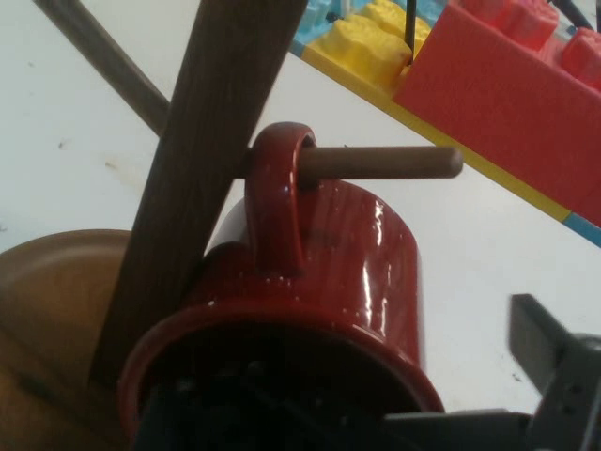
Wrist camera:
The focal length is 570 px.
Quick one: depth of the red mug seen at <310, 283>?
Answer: Roughly 15.8 centimetres.
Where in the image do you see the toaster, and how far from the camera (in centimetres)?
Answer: I can't find the toaster in this picture.
